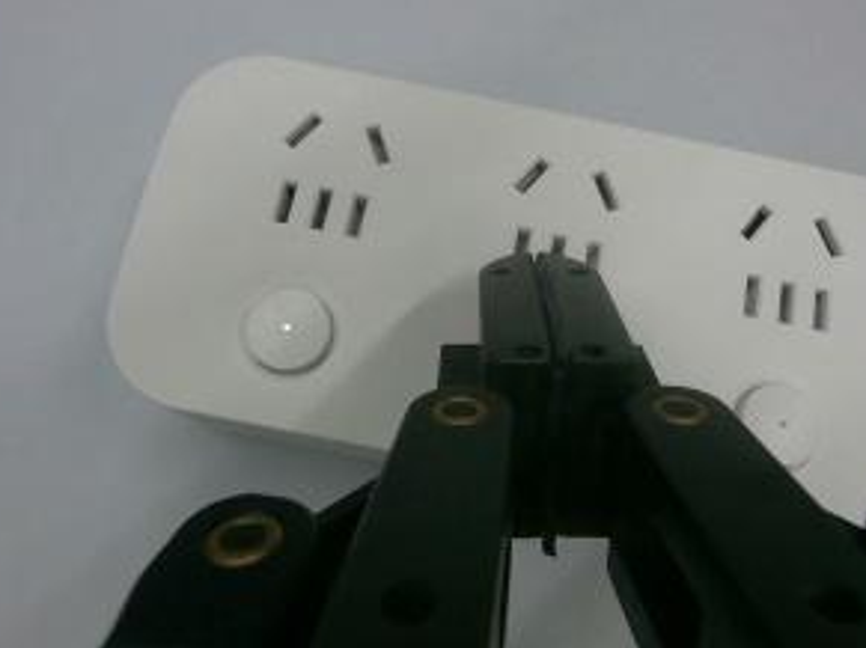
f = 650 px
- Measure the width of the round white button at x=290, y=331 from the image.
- approximately 14 mm
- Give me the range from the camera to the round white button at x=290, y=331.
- approximately 108 mm
